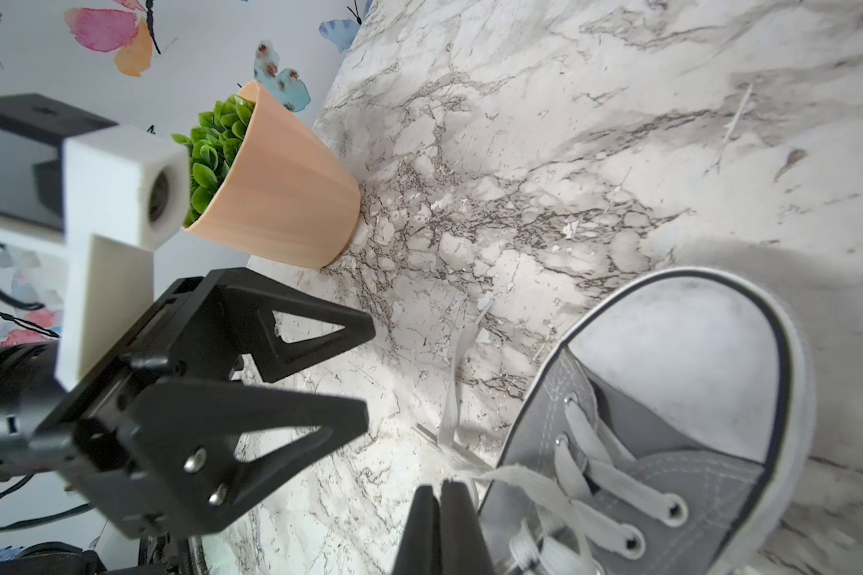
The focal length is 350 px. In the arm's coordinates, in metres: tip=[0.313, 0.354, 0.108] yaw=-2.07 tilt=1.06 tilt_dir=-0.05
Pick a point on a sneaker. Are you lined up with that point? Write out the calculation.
Sneaker: pixel (685, 431)
Where the gripper would land, going straight down: (520, 502)
Offset right in the picture ≈ 0.058 m
Offset up in the picture ≈ 0.020 m
Picture right, in the arm's axes = (cos(yaw), sin(yaw)) = (cos(-2.07), sin(-2.07)) = (-0.479, -0.878)
Picture up, in the arm's axes = (-sin(yaw), cos(yaw)) = (0.878, -0.479)
Move = offset right · picture right + offset up · picture up = 0.058 · (-0.479, -0.878) + 0.020 · (0.878, -0.479) = (-0.010, -0.061) m
New position = tip + move = (0.313, 0.354) + (-0.010, -0.061) = (0.303, 0.293) m
Length of the move = √((-0.010)² + (-0.061)²) = 0.062 m
Lined up (within 0.02 m)? 0.062 ≥ 0.02, so no
